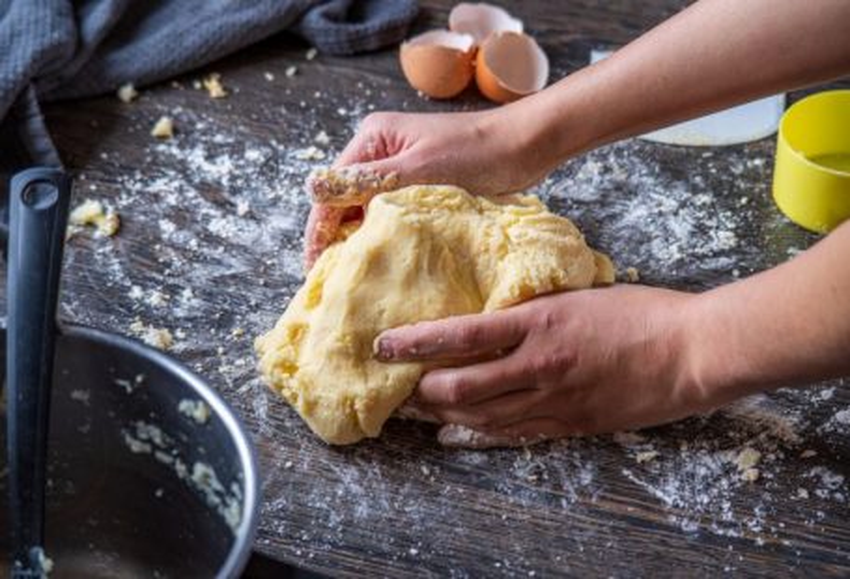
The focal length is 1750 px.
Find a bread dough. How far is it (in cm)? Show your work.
Position in the image: (406, 290)
Opposite edges: (271, 383), (548, 211)
Size in pixels = sqrt((548 - 271)**2 + (383 - 211)**2) = 326 px
Actual size ~ 16.9 cm
Distance from the camera = focal length * actual size / size in pixels = 1750 * 16.9 / 326 = 90.7 cm
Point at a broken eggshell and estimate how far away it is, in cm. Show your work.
Position in the image: (438, 62)
Opposite edges: (402, 66), (473, 58)
Size in pixels = sqrt((473 - 402)**2 + (66 - 58)**2) = 71 px
Actual size ~ 4.6 cm
Distance from the camera = focal length * actual size / size in pixels = 1750 * 4.6 / 71 = 113.4 cm
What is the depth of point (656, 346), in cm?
87.3
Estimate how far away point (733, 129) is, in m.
1.115
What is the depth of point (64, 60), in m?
1.109
